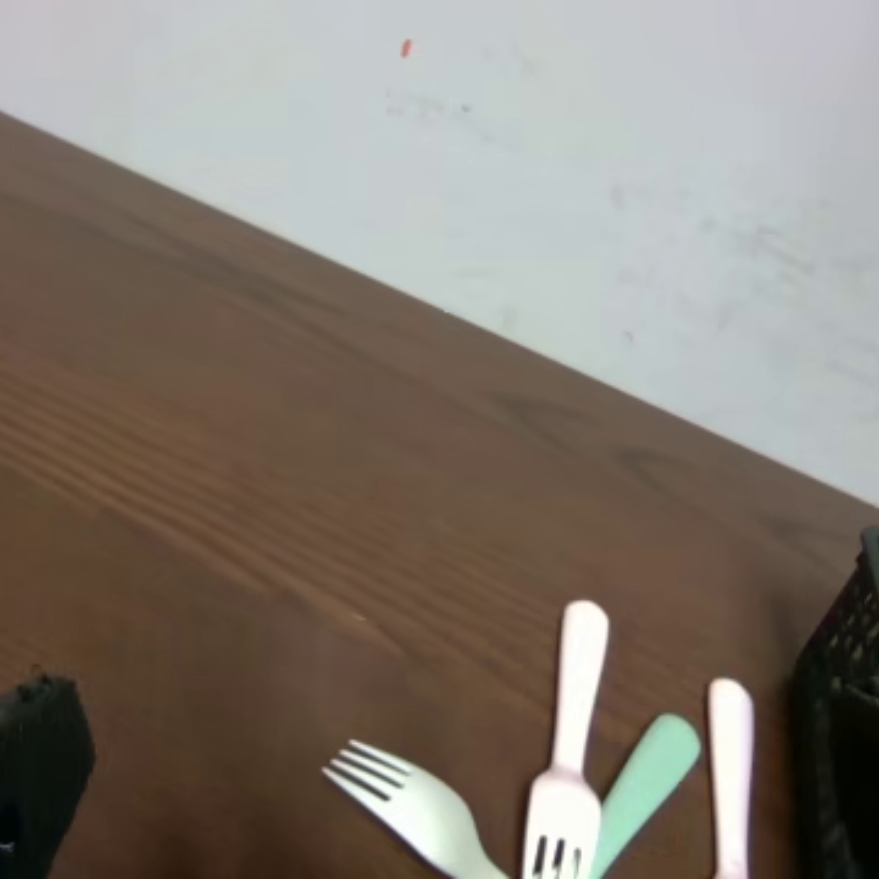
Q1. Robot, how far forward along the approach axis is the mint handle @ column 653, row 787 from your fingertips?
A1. 157 millimeters

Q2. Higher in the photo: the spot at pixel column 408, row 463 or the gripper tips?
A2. the spot at pixel column 408, row 463

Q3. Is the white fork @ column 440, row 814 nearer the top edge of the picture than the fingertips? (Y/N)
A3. N

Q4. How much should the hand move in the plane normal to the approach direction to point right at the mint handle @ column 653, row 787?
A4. 83 millimeters to the right and 197 millimeters down

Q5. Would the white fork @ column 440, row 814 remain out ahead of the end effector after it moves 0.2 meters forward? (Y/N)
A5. N

